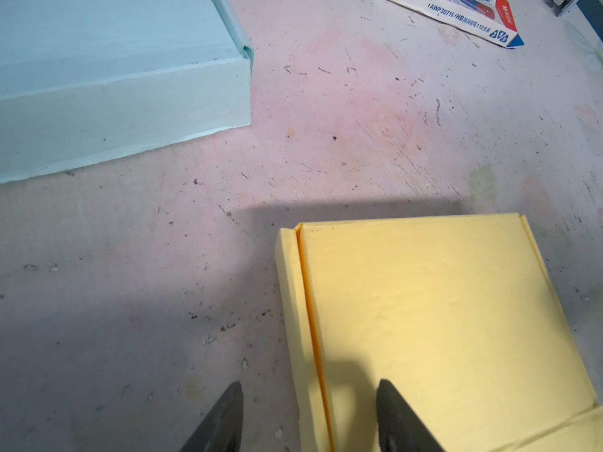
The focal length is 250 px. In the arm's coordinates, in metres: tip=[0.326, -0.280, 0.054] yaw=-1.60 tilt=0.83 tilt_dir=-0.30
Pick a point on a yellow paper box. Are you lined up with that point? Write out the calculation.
Yellow paper box: pixel (425, 313)
Spot straight below the gripper: (304, 393)
Offset right in the image: about 0.058 m
Offset up in the image: about 0.028 m
Image right, in the arm's axes = (cos(yaw), sin(yaw)) = (cos(-1.60), sin(-1.60)) = (-0.029, -1.000)
Image up, in the arm's axes = (-sin(yaw), cos(yaw)) = (1.000, -0.029)
Move = offset right * image right + offset up * image up = 0.058 * (-0.029, -1.000) + 0.028 * (1.000, -0.029) = (0.026, -0.059) m
Goal = tip + move = (0.326, -0.280) + (0.026, -0.059) = (0.352, -0.339) m
Length of the move = sqrt(0.026^2 + (-0.059)^2) = 0.064 m
Lined up (within 0.02 m)? 0.064 >= 0.02, so no
